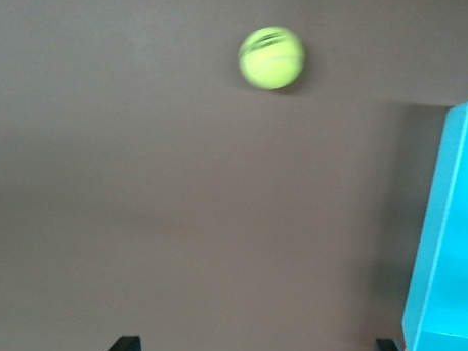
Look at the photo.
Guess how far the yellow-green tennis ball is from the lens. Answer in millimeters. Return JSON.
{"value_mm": 436}

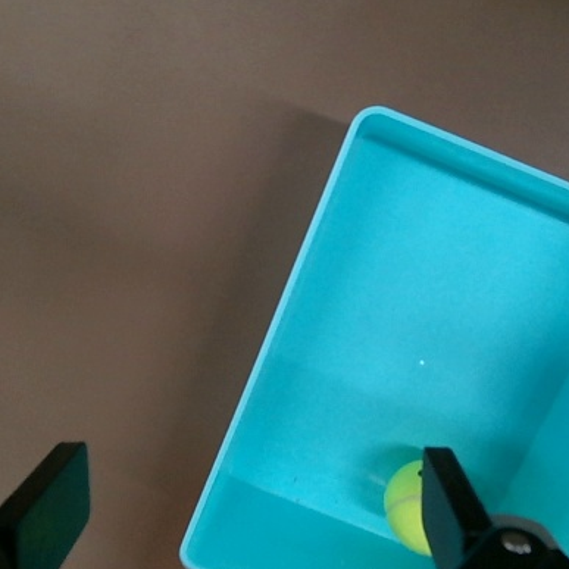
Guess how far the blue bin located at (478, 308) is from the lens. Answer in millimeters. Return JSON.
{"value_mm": 432}

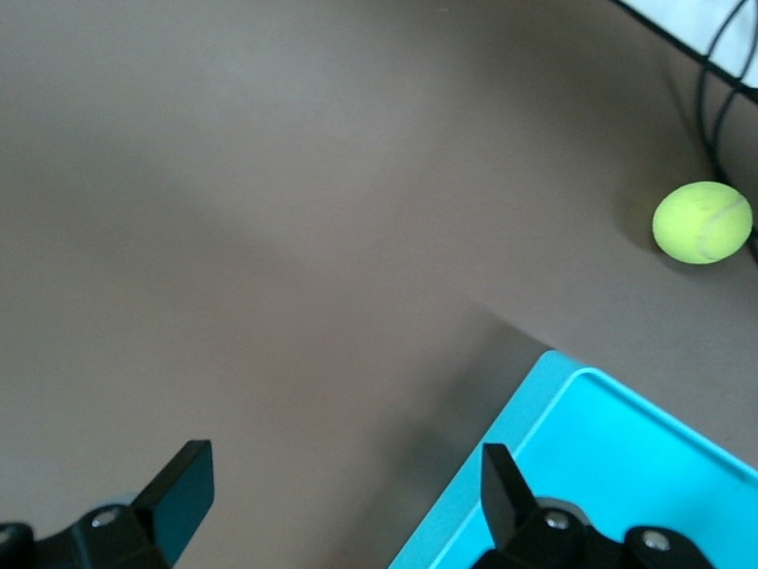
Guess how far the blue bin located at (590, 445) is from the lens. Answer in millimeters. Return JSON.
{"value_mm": 436}

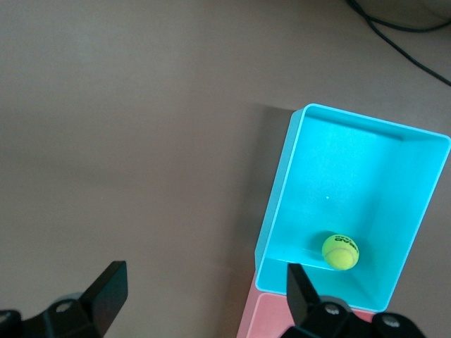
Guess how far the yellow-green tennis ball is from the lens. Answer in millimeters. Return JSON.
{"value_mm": 500}

